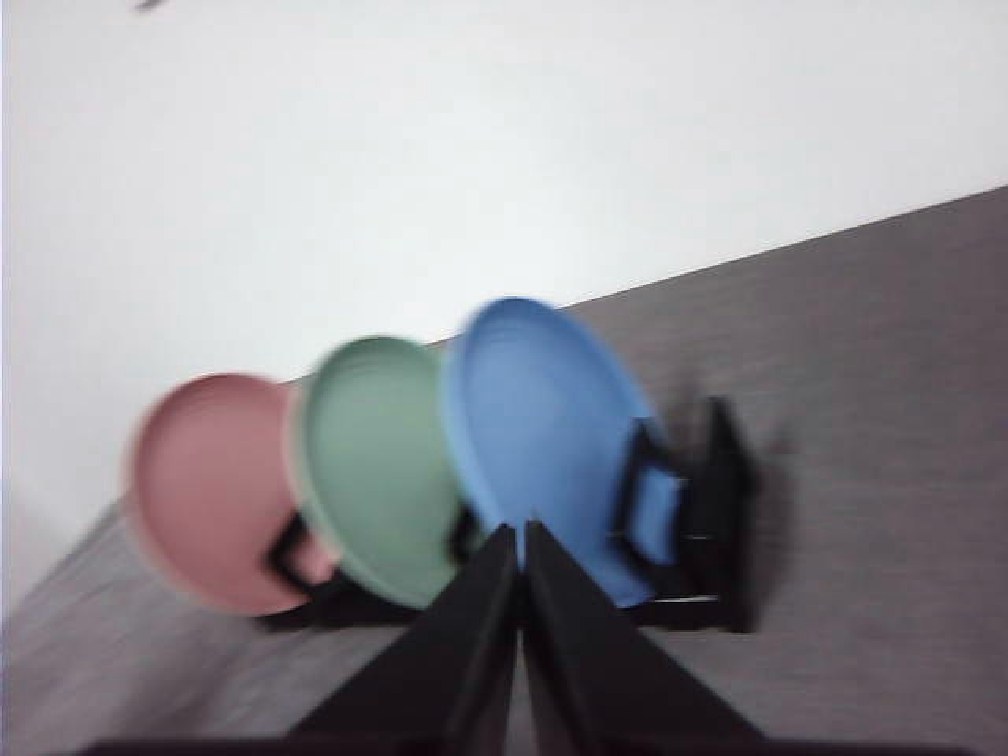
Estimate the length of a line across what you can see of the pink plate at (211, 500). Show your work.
Actual span ≈ 18.2 cm
Edge pixels: (202, 379), (220, 608)
Apparent span = sqrt((220 - 202)^2 + (608 - 379)^2) = 230 px
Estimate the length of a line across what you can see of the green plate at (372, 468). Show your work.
Actual span ≈ 17.7 cm
Edge pixels: (355, 341), (392, 600)
Apparent span = sqrt((392 - 355)^2 + (600 - 341)^2) = 262 px
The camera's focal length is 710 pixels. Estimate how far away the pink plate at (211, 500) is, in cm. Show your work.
Distance from the camera = focal length * actual span / apparent span = 710 * 18.2 / 230 = 56.2 cm
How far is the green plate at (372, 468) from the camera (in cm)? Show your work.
Distance from the camera = focal length * actual span / apparent span = 710 * 17.7 / 262 = 48.0 cm
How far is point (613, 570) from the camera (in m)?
0.43
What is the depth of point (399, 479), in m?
0.50
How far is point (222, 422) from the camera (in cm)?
59.7
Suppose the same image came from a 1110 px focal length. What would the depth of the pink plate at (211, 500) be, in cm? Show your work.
Distance from the camera = focal length * actual span / apparent span = 1110 * 18.2 / 230 = 87.8 cm
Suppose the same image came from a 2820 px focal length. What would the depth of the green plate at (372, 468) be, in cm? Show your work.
Distance from the camera = focal length * actual span / apparent span = 2820 * 17.7 / 262 = 190.5 cm
